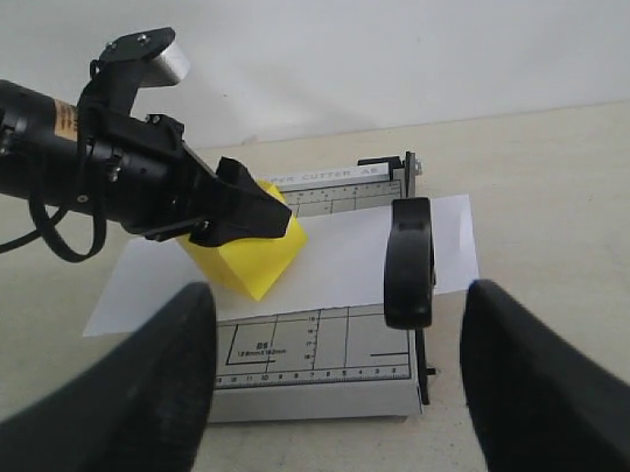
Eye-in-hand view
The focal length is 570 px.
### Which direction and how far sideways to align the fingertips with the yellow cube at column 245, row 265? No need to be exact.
6 centimetres left

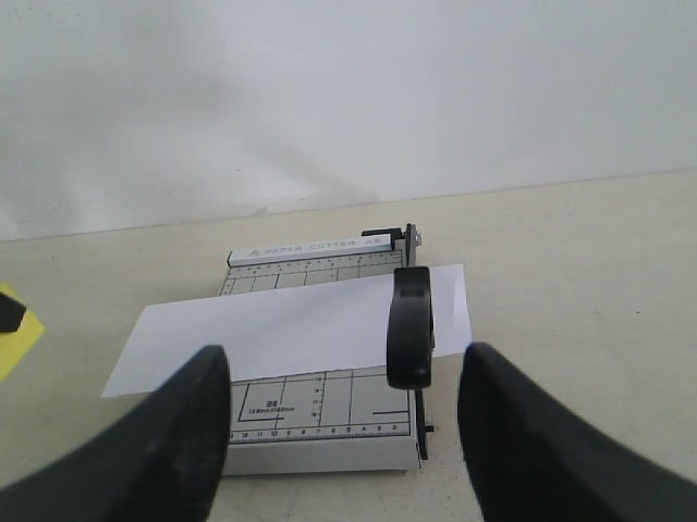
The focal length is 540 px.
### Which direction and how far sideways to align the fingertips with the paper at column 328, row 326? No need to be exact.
1 centimetre left

